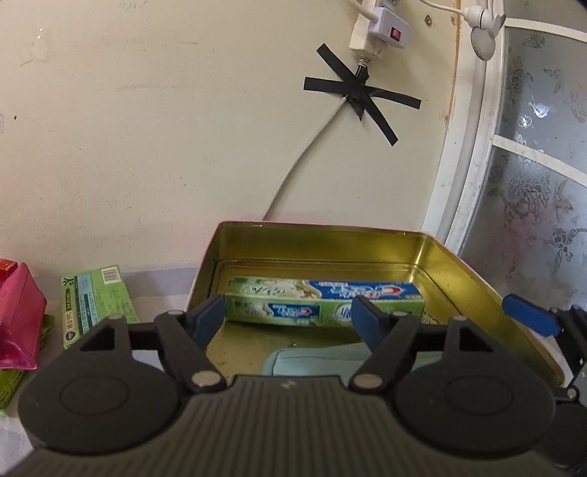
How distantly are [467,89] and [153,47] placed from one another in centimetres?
52.3

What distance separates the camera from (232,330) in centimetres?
24.7

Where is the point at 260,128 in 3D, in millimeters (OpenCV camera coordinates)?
(-32, -132, 316)

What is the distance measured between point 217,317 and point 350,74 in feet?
1.14

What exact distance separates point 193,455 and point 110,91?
321 mm

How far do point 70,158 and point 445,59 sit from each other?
2.019 ft

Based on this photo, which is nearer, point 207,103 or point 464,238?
point 207,103

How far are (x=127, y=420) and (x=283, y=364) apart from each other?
0.491 ft

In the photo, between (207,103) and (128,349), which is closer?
(128,349)

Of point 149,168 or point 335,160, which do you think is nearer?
point 149,168

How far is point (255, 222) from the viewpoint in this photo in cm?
33.4

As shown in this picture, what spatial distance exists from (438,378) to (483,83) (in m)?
0.58

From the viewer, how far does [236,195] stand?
343mm

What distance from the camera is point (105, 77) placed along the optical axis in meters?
0.21

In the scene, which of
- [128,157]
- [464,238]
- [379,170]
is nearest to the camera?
[128,157]

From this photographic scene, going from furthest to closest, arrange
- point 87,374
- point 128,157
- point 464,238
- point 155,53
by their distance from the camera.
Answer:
point 464,238 > point 128,157 > point 155,53 > point 87,374

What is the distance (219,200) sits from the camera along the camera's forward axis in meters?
0.34

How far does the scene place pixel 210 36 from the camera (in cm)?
23.7

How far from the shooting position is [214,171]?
12.46 inches

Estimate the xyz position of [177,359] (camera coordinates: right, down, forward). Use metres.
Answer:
(-0.031, 0.034, 0.067)

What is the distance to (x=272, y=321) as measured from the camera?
0.25m

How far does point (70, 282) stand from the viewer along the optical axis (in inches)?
9.08

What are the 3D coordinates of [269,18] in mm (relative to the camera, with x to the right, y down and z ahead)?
(-20, -261, 249)
